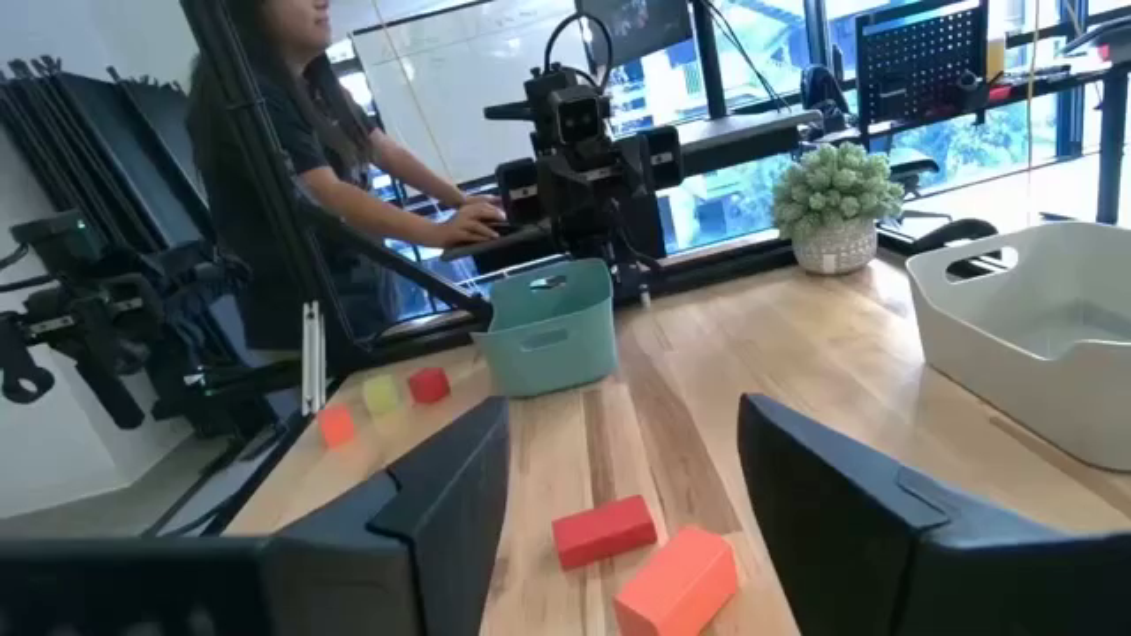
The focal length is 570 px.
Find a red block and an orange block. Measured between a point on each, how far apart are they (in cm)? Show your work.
Red block: pixel (603, 527), depth ≈ 34.4 cm
Orange block: pixel (674, 578), depth ≈ 27.8 cm
Gap in the image plane ≈ 3.1 cm
Depth gap = 34.4 − 27.8 = 6.6 cm
Distance = √(gap in the image plane² + depth gap²) = √(3.1² + 6.6²) = 7.3 cm
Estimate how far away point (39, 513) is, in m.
2.783
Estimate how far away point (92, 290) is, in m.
0.712
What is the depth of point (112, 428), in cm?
279.4
